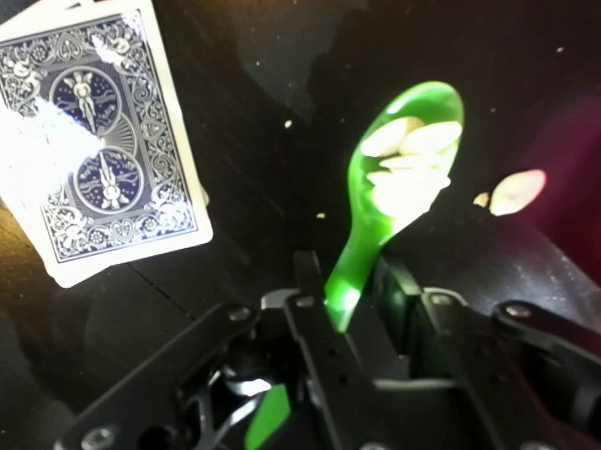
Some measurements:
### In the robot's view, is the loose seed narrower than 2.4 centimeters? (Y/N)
Y

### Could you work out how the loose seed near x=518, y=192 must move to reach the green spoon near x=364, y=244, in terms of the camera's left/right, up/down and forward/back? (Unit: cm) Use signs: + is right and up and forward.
(-6.0, -1.9, -1.3)

